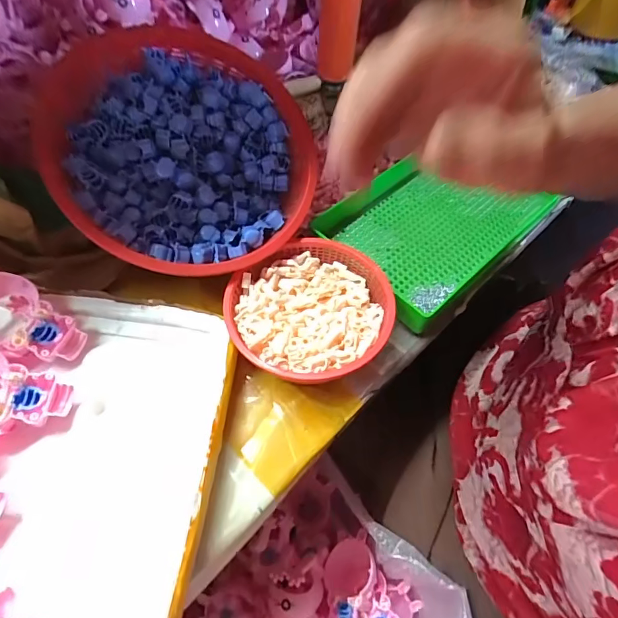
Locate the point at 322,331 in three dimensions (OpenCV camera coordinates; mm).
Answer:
(11, 18, 343)

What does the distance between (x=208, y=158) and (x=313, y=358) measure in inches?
7.95

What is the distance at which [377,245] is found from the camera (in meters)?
0.431

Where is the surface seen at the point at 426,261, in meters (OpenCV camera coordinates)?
(0.115, -0.046, 0.419)

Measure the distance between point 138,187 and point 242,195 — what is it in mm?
90

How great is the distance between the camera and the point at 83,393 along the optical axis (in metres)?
0.320

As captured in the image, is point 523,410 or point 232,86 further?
point 232,86

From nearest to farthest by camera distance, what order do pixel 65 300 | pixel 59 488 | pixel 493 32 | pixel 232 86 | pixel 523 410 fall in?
pixel 493 32
pixel 59 488
pixel 523 410
pixel 65 300
pixel 232 86

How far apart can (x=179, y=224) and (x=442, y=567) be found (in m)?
0.394

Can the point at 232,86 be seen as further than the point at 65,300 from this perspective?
Yes

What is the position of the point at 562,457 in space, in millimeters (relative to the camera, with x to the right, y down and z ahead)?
(138, 81, 235)

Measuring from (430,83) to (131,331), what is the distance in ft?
0.927

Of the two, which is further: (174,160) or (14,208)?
(174,160)

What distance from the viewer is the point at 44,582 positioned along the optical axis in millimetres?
254

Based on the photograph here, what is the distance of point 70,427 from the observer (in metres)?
0.305

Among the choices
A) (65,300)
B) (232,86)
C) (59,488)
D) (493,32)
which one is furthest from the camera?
(232,86)

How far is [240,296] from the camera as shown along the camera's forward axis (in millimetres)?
365

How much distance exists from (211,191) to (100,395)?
0.189m

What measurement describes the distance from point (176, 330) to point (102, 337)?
6.0cm

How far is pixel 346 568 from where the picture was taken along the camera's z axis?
1.562 ft

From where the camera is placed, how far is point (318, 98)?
46.5cm

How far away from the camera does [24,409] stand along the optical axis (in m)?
0.287

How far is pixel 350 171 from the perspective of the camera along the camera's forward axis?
192 millimetres
